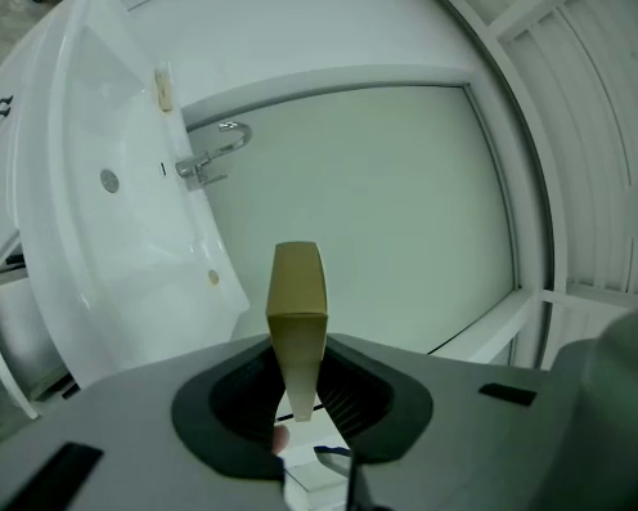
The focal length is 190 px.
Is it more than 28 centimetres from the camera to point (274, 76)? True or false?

true

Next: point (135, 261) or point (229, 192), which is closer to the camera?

point (135, 261)

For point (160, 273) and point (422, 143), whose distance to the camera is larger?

point (422, 143)

